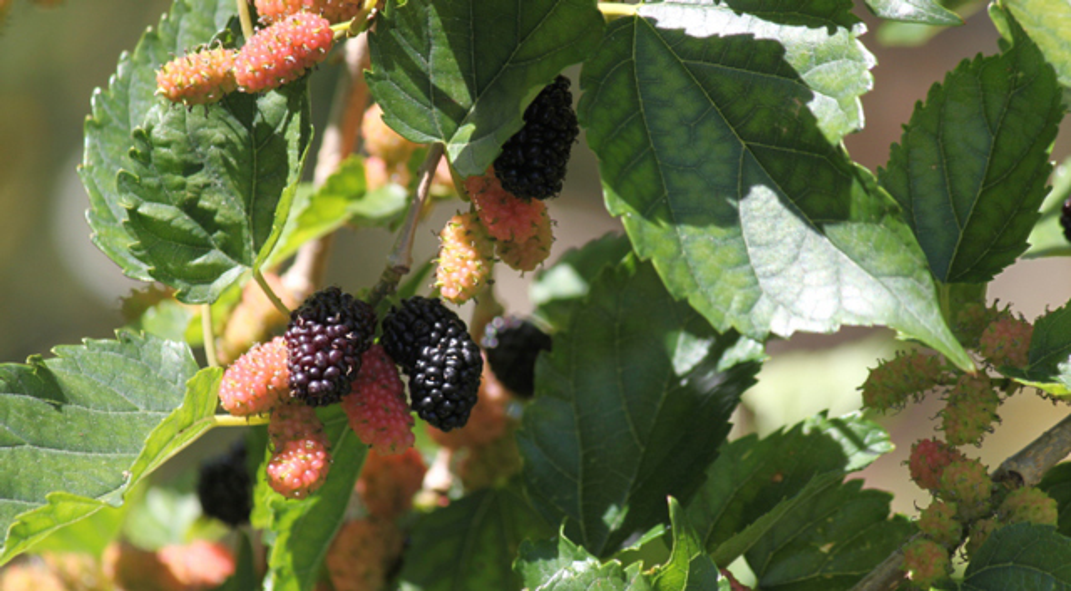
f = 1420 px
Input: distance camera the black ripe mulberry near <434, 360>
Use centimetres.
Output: Its depth is about 24.0 cm.
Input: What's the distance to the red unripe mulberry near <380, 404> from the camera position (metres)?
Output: Estimated at 0.241 m.
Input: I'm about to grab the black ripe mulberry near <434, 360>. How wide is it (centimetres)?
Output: The black ripe mulberry near <434, 360>: about 1.3 cm.
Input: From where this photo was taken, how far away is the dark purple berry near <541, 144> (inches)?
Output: It's 9.2 in away.
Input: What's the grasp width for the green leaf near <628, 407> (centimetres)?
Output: Something like 5.0 cm.
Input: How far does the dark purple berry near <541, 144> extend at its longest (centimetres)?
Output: About 2.1 cm.
